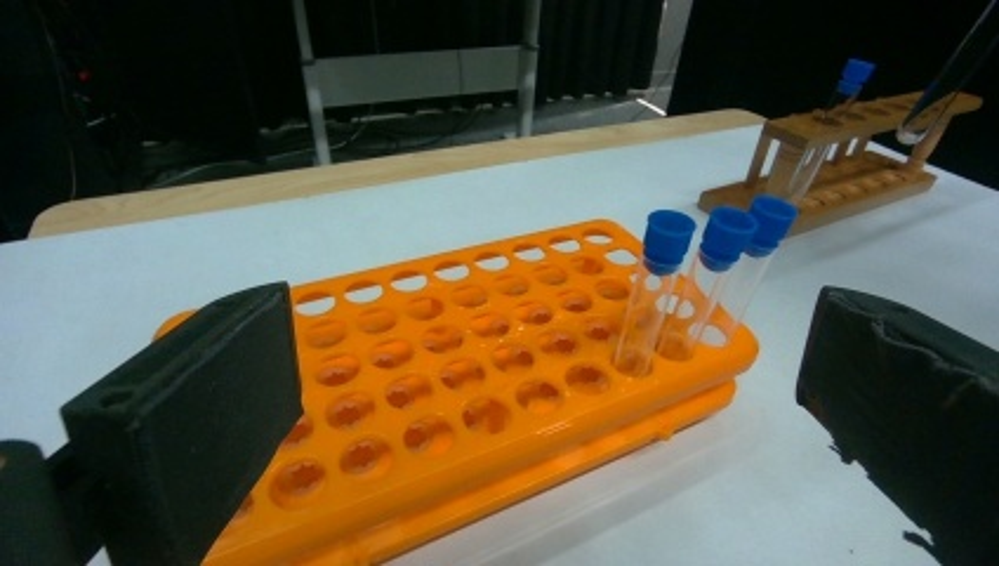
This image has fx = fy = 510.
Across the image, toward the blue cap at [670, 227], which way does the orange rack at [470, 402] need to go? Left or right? right
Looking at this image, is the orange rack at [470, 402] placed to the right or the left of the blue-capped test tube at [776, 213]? left
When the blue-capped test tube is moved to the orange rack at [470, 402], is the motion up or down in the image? down
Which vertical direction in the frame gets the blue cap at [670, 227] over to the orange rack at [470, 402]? down
